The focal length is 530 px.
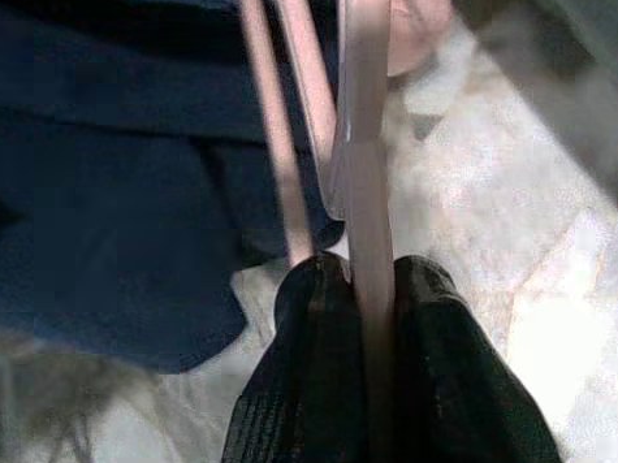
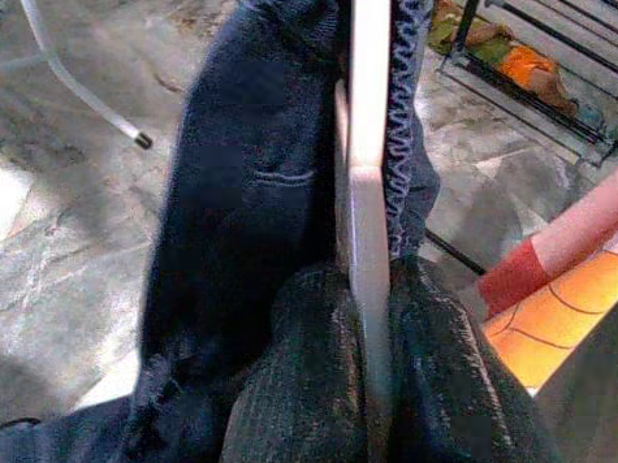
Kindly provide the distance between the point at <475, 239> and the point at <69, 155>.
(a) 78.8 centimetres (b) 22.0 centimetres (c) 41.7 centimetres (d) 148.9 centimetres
(a) 78.8 centimetres
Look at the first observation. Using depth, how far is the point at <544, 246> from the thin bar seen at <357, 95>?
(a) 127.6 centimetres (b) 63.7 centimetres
(b) 63.7 centimetres
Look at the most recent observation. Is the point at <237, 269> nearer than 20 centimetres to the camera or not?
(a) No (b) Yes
(b) Yes
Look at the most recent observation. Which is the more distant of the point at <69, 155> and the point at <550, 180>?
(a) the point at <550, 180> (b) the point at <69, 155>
(a) the point at <550, 180>
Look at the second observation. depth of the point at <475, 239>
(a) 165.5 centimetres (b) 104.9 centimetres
(b) 104.9 centimetres
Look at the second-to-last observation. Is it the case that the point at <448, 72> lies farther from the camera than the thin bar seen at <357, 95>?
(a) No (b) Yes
(b) Yes
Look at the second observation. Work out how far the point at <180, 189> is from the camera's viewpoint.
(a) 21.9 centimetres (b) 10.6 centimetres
(b) 10.6 centimetres
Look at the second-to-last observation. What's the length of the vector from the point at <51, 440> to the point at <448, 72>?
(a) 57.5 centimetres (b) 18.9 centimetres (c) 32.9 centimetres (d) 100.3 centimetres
(d) 100.3 centimetres
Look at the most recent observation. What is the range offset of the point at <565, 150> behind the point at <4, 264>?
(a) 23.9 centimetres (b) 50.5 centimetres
(b) 50.5 centimetres
